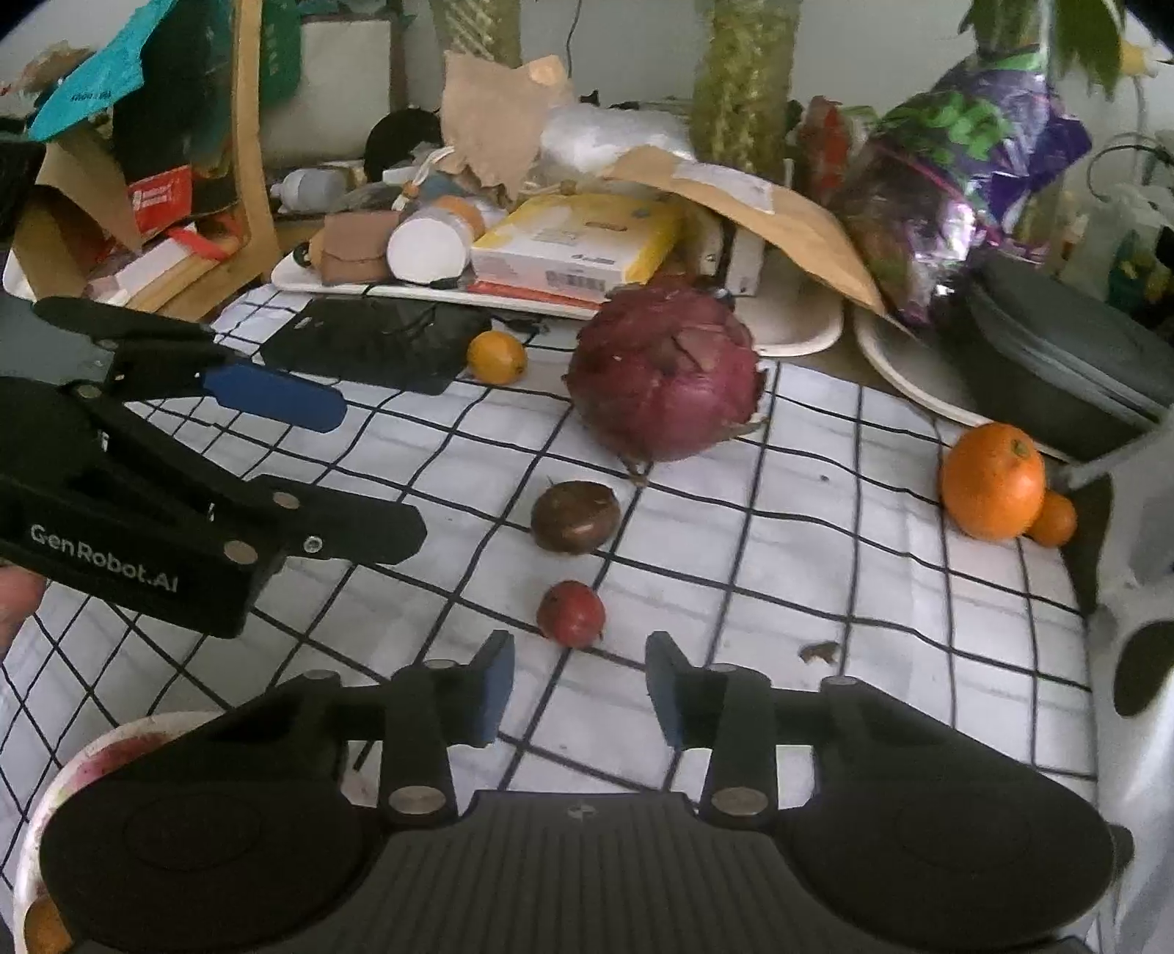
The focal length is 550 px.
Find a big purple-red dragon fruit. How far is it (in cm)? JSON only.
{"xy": [665, 371], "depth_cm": 19.2}
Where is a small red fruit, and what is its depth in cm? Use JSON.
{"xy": [571, 613], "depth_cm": 17.7}
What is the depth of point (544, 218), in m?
0.335
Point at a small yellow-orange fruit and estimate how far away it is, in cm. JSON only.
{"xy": [497, 357], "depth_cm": 26.6}
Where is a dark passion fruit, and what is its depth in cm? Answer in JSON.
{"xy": [574, 514], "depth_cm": 19.8}
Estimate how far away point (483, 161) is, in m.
0.313
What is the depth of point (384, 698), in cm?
8.3
